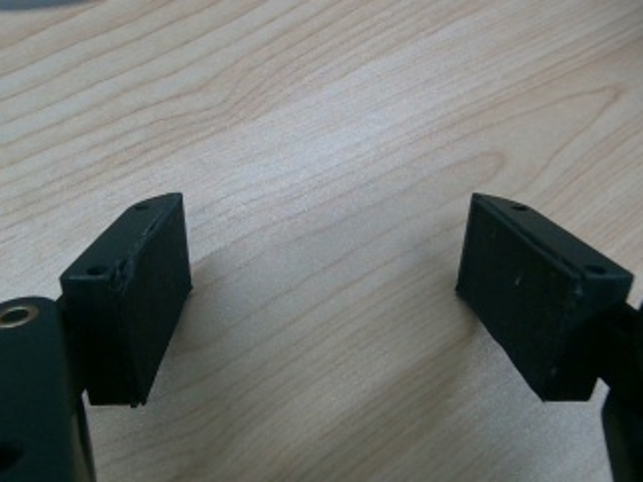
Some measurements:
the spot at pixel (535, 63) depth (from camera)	14 cm
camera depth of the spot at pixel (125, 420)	9 cm
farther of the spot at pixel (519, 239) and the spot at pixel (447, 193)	The spot at pixel (447, 193)
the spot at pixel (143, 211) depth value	8 cm
